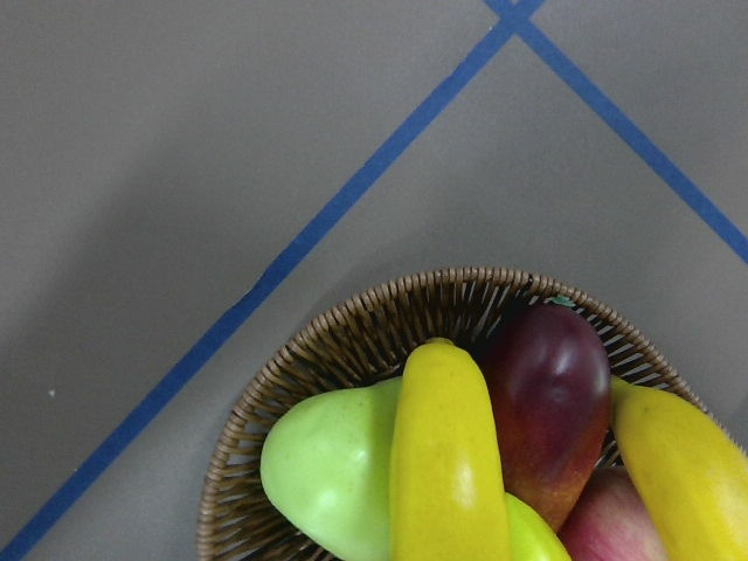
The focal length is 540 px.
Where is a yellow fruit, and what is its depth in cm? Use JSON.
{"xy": [448, 503], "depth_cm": 15.8}
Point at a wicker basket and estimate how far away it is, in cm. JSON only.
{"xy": [359, 344], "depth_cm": 24.9}
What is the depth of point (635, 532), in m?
0.206
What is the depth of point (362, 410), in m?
0.207
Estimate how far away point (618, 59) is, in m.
0.279
